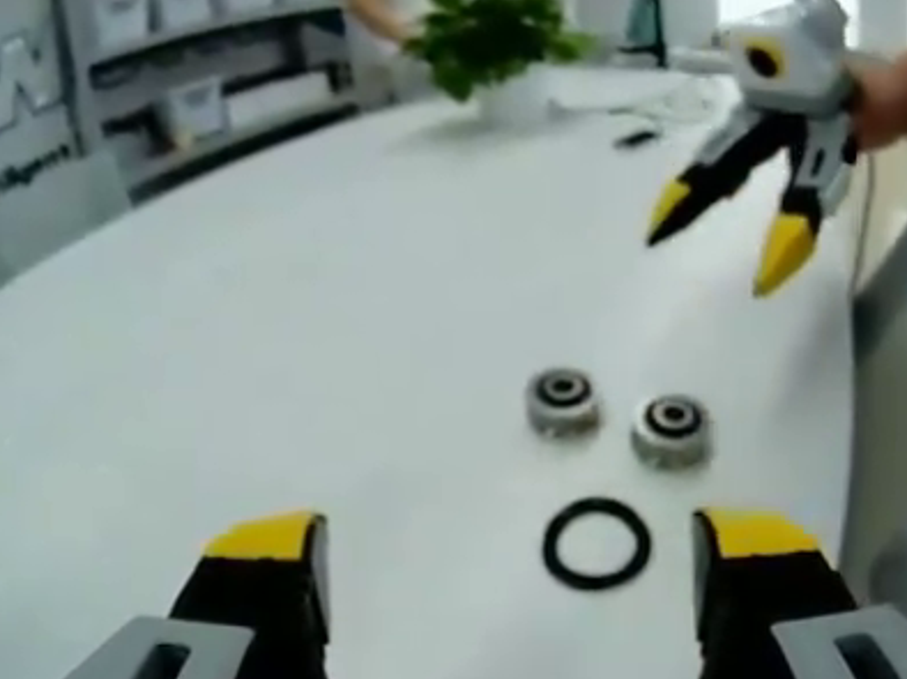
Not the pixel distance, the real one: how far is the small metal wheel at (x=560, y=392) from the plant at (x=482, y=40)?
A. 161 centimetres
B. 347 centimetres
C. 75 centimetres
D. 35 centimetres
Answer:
C
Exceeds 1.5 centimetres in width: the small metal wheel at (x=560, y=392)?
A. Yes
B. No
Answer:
A
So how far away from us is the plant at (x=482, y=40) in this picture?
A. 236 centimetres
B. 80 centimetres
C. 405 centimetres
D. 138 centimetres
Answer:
B
